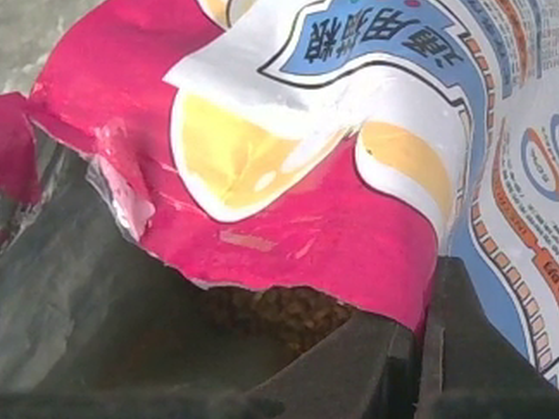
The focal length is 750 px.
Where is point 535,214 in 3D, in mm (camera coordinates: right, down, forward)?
(68, 2, 192)

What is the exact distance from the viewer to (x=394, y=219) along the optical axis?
0.130 metres

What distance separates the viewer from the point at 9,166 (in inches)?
7.07

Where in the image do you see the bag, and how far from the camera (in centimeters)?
(404, 109), 14.8 centimeters

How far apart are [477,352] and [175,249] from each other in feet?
0.269

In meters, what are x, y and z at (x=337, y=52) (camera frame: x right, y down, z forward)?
(0.013, -0.035, 0.168)

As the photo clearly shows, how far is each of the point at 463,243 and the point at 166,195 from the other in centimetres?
6.4

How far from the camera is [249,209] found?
0.153 metres

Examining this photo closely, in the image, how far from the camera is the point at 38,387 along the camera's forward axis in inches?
6.46

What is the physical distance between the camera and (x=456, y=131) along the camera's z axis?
151 millimetres

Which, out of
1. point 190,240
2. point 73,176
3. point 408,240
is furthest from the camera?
point 73,176

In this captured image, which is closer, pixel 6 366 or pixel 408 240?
pixel 408 240

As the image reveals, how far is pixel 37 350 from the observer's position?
0.549 feet

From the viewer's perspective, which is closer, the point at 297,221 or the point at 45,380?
the point at 297,221

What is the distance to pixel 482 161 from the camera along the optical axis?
170 millimetres

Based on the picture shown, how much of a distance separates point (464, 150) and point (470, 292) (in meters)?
0.046

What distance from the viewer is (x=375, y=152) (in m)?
0.142
